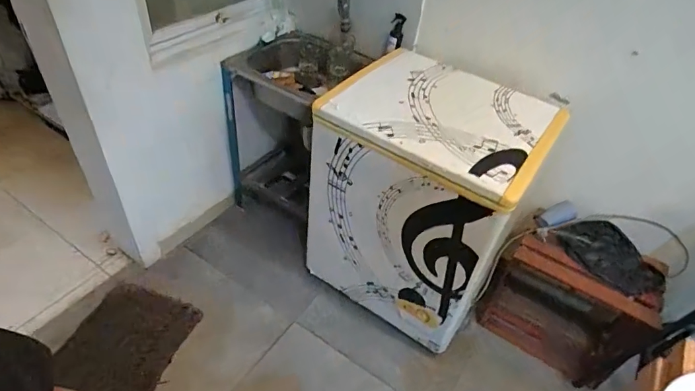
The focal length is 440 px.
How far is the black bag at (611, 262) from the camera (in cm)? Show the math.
Edges: (575, 222), (663, 292)
Actual size ≈ 36.7 cm
Size in pixels = √((663 − 575)² + (292 − 222)²) = 112 px
Depth = focal length × actual size / size in pixels = 440 × 36.7 / 112 = 144.2 cm
